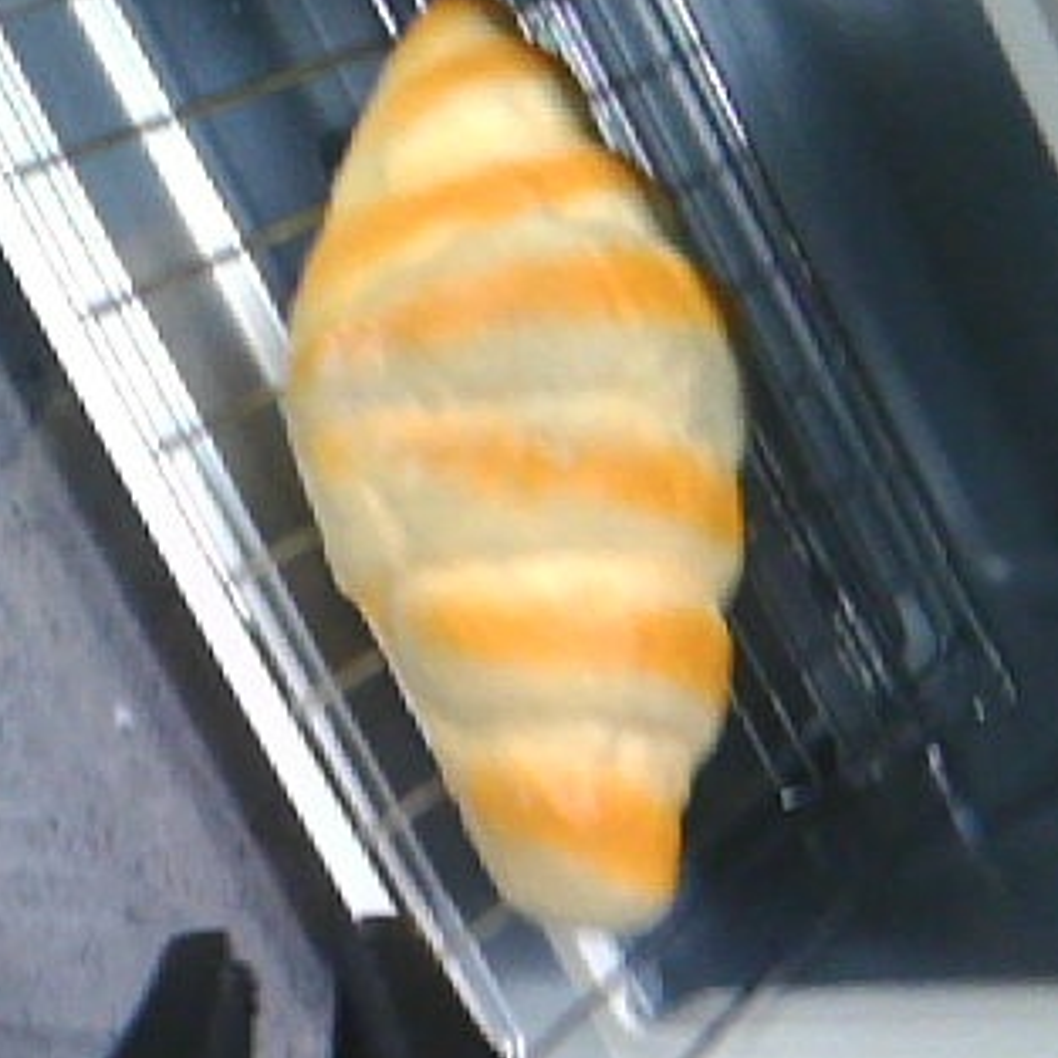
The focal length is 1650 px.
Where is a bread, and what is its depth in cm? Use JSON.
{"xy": [512, 407], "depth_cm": 23.4}
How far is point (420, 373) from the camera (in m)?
0.23
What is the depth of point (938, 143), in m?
0.40
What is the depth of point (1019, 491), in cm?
41.5
